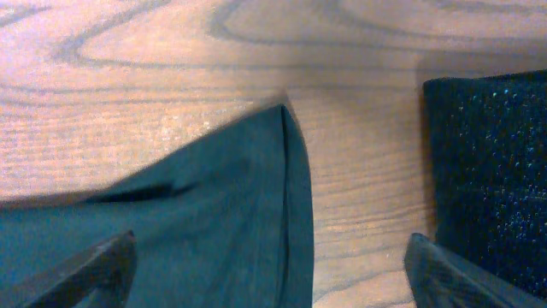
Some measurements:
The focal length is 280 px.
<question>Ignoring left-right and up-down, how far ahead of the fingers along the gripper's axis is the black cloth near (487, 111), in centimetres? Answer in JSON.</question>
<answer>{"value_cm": 10.1}</answer>
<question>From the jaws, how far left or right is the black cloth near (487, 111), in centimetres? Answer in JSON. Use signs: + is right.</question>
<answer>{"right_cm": 13.9}</answer>
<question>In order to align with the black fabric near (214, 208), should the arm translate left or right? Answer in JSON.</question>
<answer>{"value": "left"}</answer>
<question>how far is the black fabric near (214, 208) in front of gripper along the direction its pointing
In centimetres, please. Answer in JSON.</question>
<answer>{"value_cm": 11.6}</answer>
